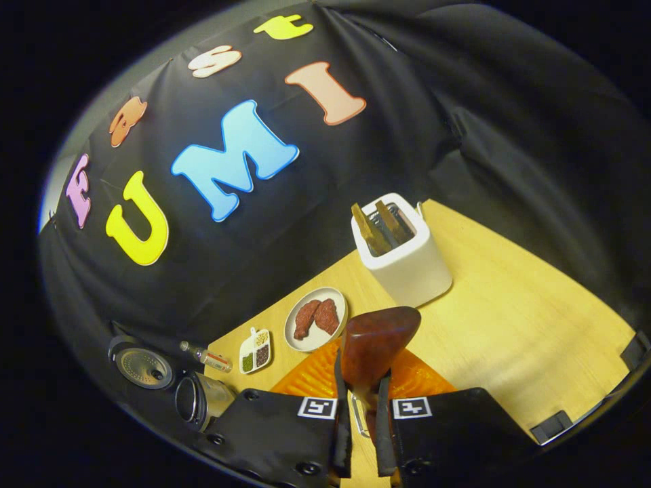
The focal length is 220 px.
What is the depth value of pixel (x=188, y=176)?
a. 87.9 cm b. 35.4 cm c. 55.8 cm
c
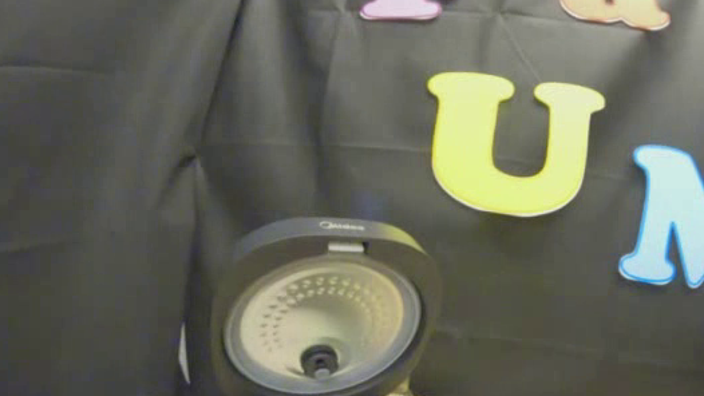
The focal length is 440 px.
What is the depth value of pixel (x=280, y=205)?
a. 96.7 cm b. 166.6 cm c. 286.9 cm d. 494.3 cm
a
